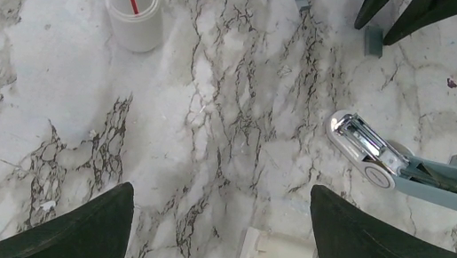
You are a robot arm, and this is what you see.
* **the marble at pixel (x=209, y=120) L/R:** left
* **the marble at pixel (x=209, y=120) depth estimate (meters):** 0.255
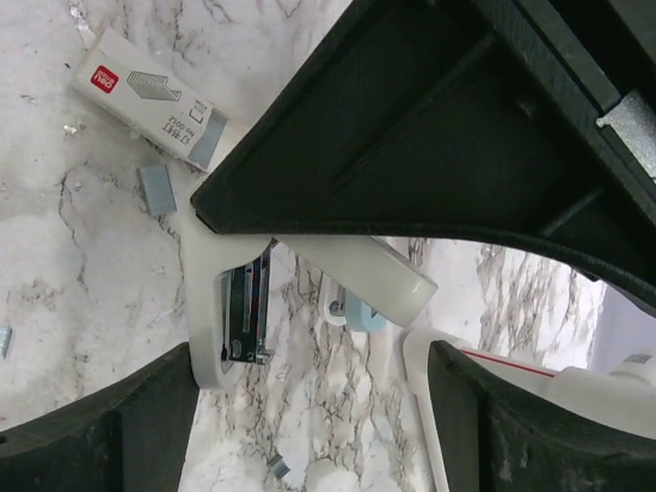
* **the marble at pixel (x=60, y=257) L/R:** left
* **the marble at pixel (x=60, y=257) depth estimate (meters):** 0.212
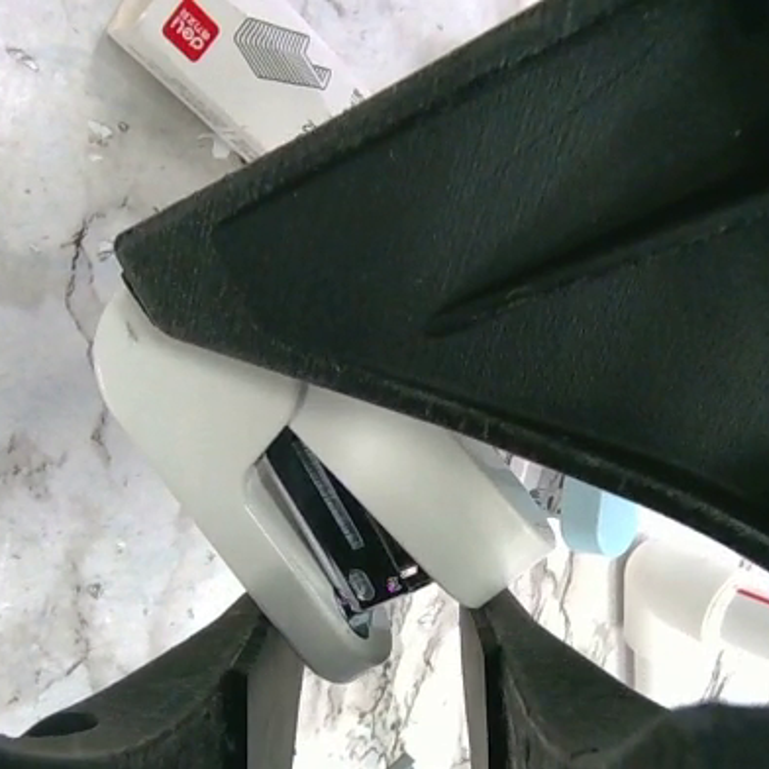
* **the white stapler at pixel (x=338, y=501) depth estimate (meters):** 0.112
